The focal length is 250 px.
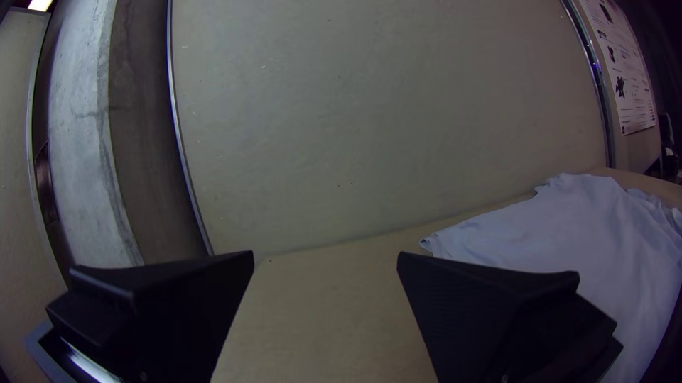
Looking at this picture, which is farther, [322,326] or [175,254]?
[175,254]

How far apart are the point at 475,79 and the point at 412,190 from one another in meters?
0.347

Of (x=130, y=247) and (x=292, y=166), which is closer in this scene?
(x=130, y=247)

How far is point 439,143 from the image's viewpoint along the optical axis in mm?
535

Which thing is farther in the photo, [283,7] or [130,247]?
[283,7]

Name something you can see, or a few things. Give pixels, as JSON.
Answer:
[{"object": "shirt", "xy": [569, 240]}]

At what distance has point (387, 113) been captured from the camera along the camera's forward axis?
0.530 m

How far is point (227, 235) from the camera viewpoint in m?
0.607

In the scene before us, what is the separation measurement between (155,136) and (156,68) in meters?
0.190

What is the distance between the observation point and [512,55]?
1.515 ft

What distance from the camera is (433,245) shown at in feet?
1.302

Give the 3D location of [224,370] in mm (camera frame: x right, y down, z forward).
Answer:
(-123, 216, 223)

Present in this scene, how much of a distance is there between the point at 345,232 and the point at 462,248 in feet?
0.973

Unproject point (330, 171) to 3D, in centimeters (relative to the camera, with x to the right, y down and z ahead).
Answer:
(1.2, -5.3, 56.3)

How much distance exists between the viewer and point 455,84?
19.80 inches

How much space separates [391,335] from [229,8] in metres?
0.758

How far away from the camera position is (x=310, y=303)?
340mm

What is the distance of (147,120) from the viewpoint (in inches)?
17.87
